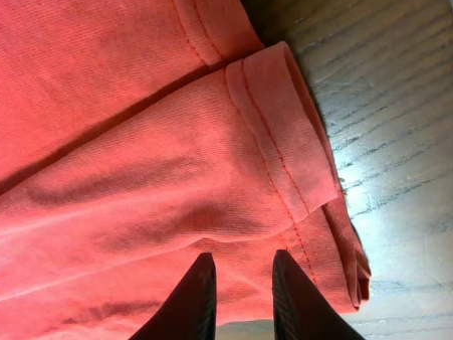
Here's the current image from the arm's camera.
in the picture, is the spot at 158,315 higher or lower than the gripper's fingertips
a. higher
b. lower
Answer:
b.
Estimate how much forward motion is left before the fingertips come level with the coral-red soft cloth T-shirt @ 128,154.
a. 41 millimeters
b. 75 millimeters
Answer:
a.
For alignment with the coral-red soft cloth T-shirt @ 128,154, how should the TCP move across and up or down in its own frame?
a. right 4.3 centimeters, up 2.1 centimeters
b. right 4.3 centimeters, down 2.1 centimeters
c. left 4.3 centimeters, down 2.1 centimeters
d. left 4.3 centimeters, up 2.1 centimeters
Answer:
d.
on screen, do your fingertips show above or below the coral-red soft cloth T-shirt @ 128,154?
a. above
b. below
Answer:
b.
